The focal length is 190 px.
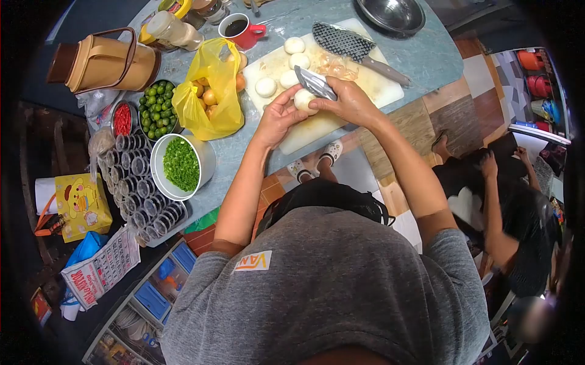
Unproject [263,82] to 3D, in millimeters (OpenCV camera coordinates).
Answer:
(-66, -230, 365)

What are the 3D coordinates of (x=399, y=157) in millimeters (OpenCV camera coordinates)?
(173, -47, 267)

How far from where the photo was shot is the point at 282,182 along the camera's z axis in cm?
130.4

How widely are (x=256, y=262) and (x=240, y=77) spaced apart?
1.219 feet

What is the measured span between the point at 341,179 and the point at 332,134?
0.919 m

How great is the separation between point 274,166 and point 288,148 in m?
0.064

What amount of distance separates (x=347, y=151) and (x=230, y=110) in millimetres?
984

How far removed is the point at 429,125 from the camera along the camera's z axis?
1.061 m

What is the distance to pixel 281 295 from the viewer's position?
0.159m

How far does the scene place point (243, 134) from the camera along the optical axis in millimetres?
455

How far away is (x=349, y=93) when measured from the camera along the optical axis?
0.262m

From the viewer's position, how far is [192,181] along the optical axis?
1.407 ft

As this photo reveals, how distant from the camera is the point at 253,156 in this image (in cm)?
33.6

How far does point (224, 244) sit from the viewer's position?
0.306 meters

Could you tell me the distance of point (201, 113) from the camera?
0.270 m

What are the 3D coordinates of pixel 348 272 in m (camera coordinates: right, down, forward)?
(0.056, 0.087, 0.171)
